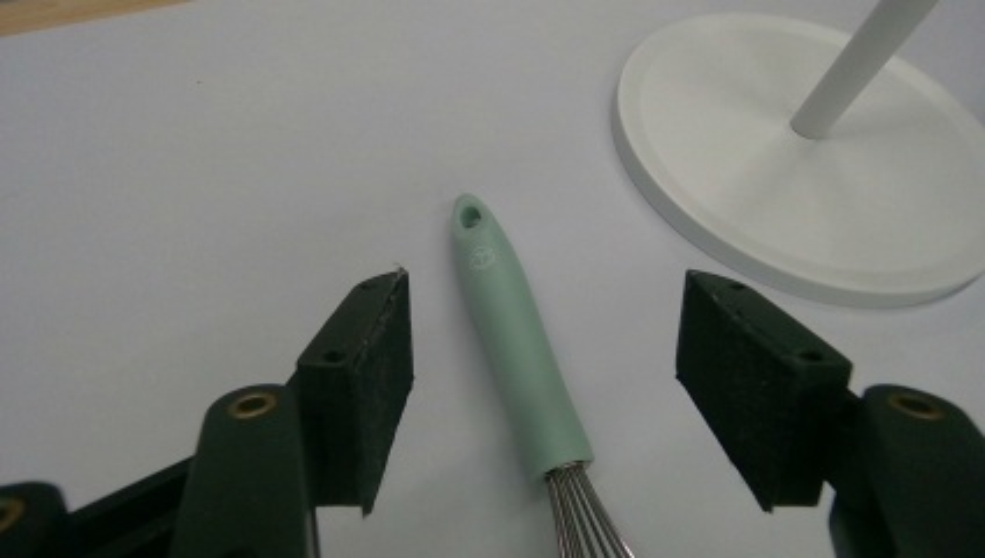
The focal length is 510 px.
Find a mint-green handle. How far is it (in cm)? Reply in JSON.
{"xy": [549, 428], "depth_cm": 16.1}
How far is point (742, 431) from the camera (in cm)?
8.2
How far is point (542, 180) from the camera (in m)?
0.25
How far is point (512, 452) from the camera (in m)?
0.18
